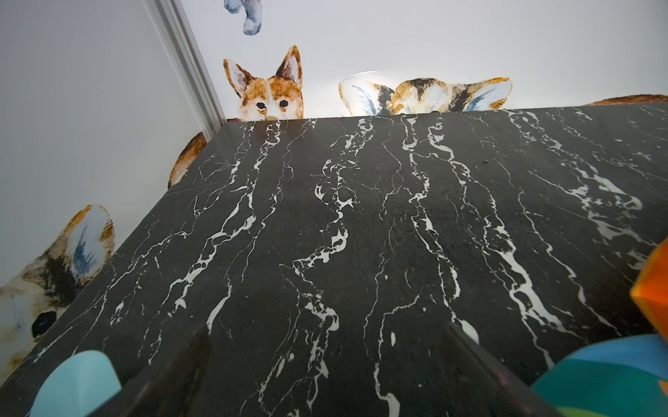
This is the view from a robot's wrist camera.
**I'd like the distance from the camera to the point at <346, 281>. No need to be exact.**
The point at <346, 281> sits about 8 inches away.

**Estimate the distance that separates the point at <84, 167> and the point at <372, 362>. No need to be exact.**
Looks like 14 inches.

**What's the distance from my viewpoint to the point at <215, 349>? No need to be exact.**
Approximately 7 inches.

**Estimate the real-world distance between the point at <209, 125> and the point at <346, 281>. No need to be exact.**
About 17 inches apart.

